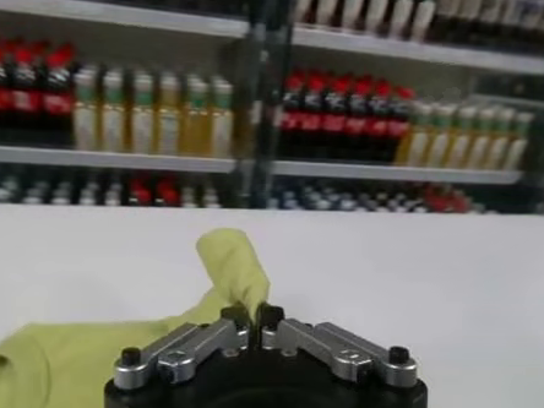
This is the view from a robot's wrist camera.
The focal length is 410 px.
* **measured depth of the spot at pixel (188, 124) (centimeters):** 108
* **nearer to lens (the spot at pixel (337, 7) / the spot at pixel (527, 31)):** spot at pixel (337, 7)
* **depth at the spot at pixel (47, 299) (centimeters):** 37
